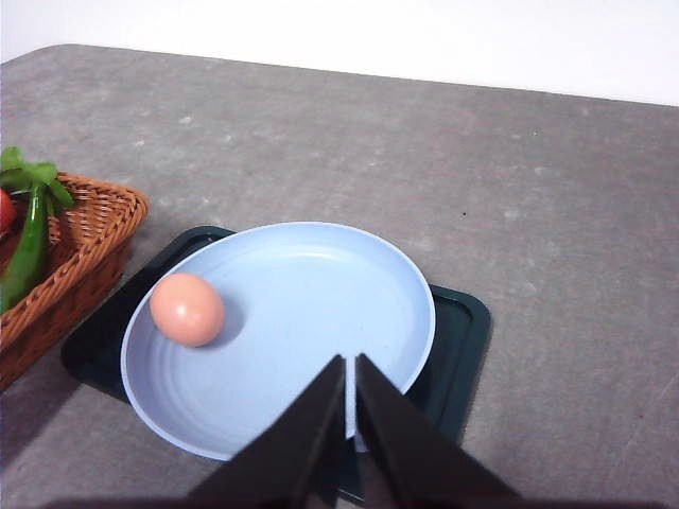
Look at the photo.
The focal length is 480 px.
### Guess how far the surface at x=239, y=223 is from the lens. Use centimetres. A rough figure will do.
The surface at x=239, y=223 sits about 44 cm away.

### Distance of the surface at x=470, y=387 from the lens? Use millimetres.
294 mm or so.

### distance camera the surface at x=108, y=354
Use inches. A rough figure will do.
The camera is 13 in from the surface at x=108, y=354.

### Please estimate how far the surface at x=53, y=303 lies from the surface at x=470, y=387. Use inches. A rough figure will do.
Somewhere around 10 in.

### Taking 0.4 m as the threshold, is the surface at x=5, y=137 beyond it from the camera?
Yes

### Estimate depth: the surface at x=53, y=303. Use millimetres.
Depth: 298 mm.

